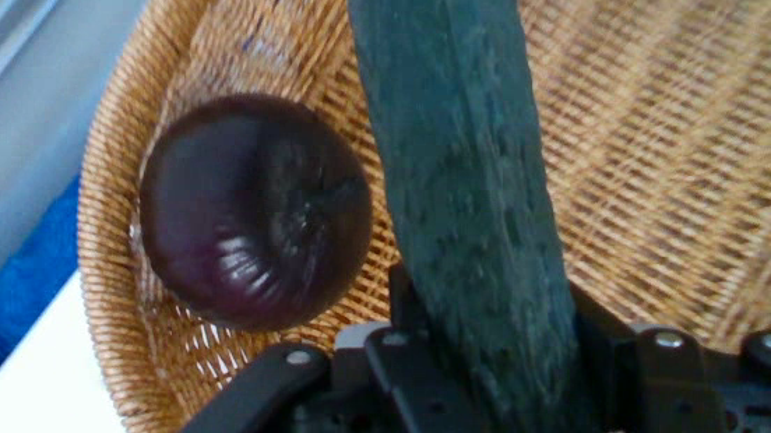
teleop here, will the red onion near x=256, y=211 fit between the pads at 100 millimeters open? True or false? Answer: True.
